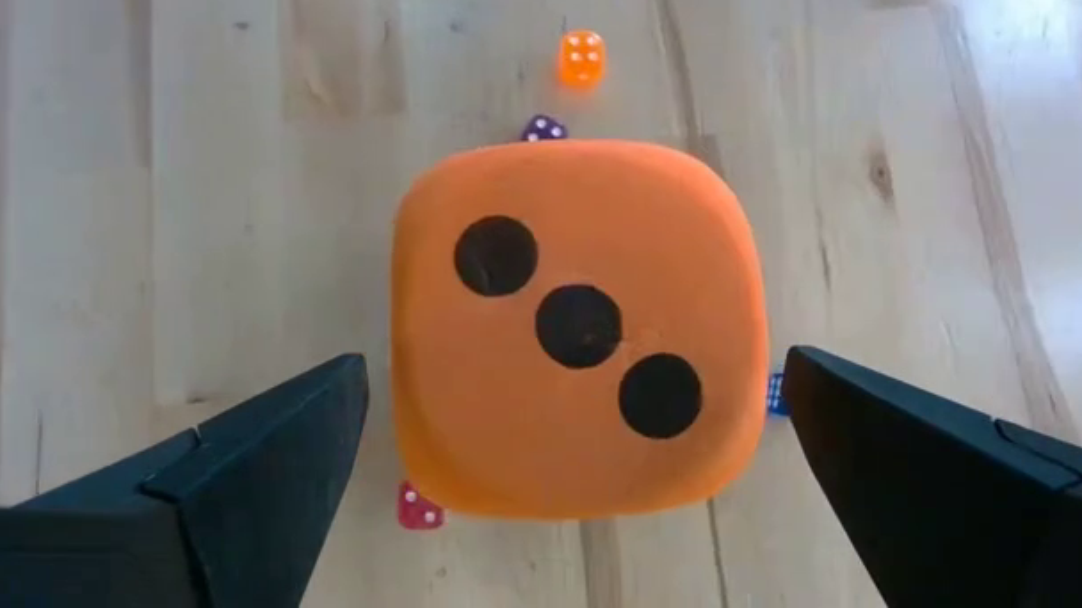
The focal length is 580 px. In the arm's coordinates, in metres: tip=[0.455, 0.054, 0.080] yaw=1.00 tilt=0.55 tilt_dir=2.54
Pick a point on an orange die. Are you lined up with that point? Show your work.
Orange die: pixel (577, 329)
Going straight down, the gripper lands at: (588, 382)
Error right in the image ≈ -0.002 m
Error up in the image ≈ 0.011 m
Image right, in the arm's axes = (cos(yaw), sin(yaw)) = (cos(1.00), sin(1.00)) = (0.540, 0.841)
Image up, in the arm's axes = (-sin(yaw), cos(yaw)) = (-0.841, 0.540)
Move = error right · image right + error up · image up = -0.002 · (0.540, 0.841) + 0.011 · (-0.841, 0.540) = (-0.010, 0.004) m
New position = tip + move = (0.455, 0.054) + (-0.010, 0.004) = (0.445, 0.058) m
Distance to move = √((-0.010)² + 0.004²) = 0.011 m
Lined up (within 0.02 m)? 0.011 < 0.02, so yes
